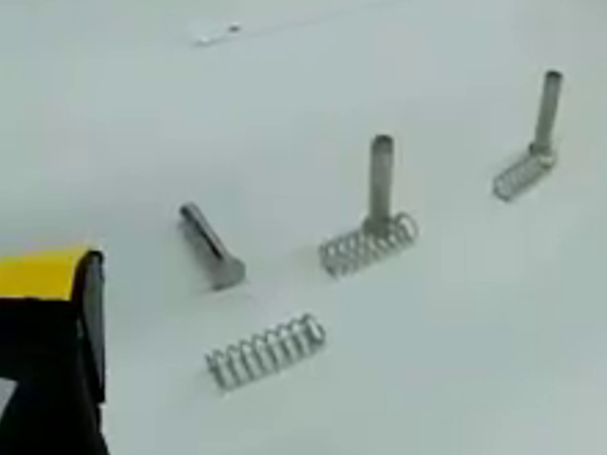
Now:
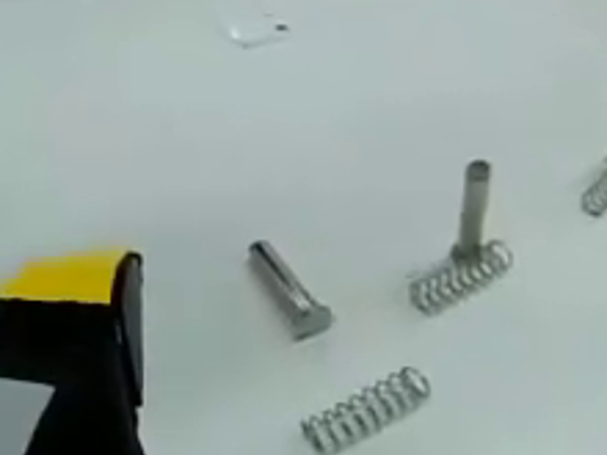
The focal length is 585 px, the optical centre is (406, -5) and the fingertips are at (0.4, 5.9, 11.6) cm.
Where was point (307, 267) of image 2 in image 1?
[230, 230]
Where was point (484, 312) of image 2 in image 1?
[389, 277]
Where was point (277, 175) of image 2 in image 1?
[214, 154]
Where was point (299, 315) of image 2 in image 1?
[217, 270]
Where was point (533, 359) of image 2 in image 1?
[429, 320]
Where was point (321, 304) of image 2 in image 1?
[237, 260]
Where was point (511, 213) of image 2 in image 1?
[420, 192]
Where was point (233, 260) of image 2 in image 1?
[164, 222]
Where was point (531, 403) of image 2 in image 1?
[422, 358]
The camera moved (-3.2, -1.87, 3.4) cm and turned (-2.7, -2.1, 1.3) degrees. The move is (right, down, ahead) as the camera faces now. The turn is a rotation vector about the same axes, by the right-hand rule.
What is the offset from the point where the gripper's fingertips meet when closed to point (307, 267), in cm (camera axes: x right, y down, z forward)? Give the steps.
Same point in image 1: (230, 230)
Lens distortion: large, but it mostly cancels out here
With the camera's turn undone = (230, 230) rotated by (2.7, 2.1, -1.3) degrees = (261, 200)
Parallax in y = 200 - 267 = -67 px
Pixels from centre = 200 - (-5) = 205 px
Depth = (focal length · move down - pixels from centre · move ahead) / parallax = (585 · (-1.87) - 205 · 3.4) / (-67) = (-1093.95 - 697) / (-67) = -1790.95 / (-67) = 26.7 cm
Right of the camera ≈ -4.9 cm
Down from the camera ≈ 13.6 cm
Offset = (right, down, depth) - fingertips = (-4.9, 13.6, 26.7) - (0.4, 5.9, 11.6) = (-5.3, 7.7, 15.1) cm
Between the fingers? no
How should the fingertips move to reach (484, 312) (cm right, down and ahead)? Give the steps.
Same point in image 1: (389, 277)
Lens distortion: too large to triangulate
Depth by eye ≈ 23.8 cm
Right of the camera ≈ 3.6 cm
Down from the camera ≈ 14.5 cm
Offset = (right, down, depth) - fingertips = (3.6, 14.5, 23.8) - (0.4, 5.9, 11.6) = (3.2, 8.6, 12.2) cm
Between the fingers? no
